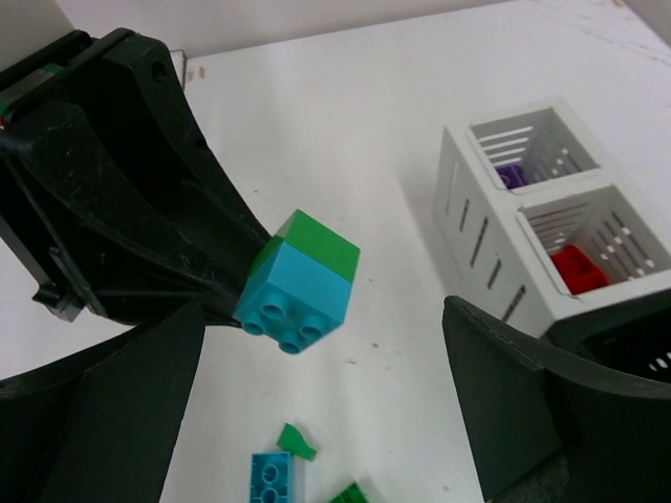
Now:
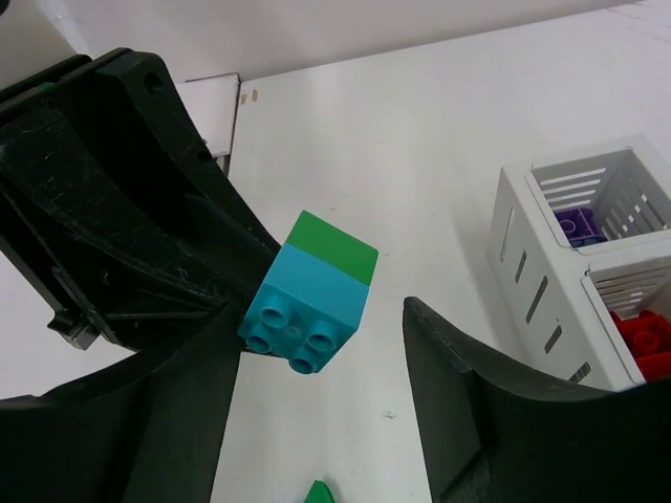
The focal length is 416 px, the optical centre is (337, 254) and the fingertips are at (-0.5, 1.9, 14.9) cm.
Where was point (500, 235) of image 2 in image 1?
[444, 192]
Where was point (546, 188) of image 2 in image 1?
[484, 144]
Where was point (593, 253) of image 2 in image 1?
[525, 193]
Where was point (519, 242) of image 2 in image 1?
[462, 192]
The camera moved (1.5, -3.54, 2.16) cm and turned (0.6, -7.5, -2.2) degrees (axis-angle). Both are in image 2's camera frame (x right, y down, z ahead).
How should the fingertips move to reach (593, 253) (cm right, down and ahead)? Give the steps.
Match in image 1: (525, 193)
Lens distortion: small
Corrected for the turn = (525, 193) rotated by (-0.6, 7.5, 2.2) degrees = (597, 202)
Parallax in y = 202 − 253 = -51 px
Pixels from centre = 202 − 254 = -52 px
Depth = (focal length × move down − pixels from centre × move ahead) / parallax = (416 × (-3.54) − (-52) × 2.16) / (-51) = (-1472.64 − (-112.32)) / (-51) = -1360.32 / (-51) = 26.7 cm
Right of the camera ≈ 16.7 cm
Down from the camera ≈ -0.1 cm
From the fingertips = (right, down, depth) − fingertips = (16.7, -0.1, 26.7) − (-0.5, 1.9, 14.9) = (17.2, -2.0, 11.8) cm
Would the fingertips close on that exact spot? no
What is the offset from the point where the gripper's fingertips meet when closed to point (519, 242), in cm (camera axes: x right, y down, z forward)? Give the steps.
Match in image 1: (462, 192)
Lens distortion: small
Corrected for the turn = (462, 192) rotated by (-0.6, 7.5, 2.2) degrees = (526, 200)
Parallax in y = 200 − 242 = -42 px
Pixels from centre = 200 − 254 = -54 px
Depth = (focal length × move down − pixels from centre × move ahead) / parallax = (416 × (-3.54) − (-54) × 2.16) / (-42) = (-1472.64 − (-116.64)) / (-42) = -1356 / (-42) = 32.3 cm
Right of the camera = (x − centre x) × depth / focal length = (519 − 337) × 32.3 / 416 = 14.1 cm
Down from the camera = (y − centre y) × depth / focal length = (242 − 254) × 32.3 / 416 = -0.9 cm
From the fingertips = (right, down, depth) − fingertips = (14.1, -0.9, 32.3) − (-0.5, 1.9, 14.9) = (14.6, -2.8, 17.4) cm
Would the fingertips close on that exact spot? no
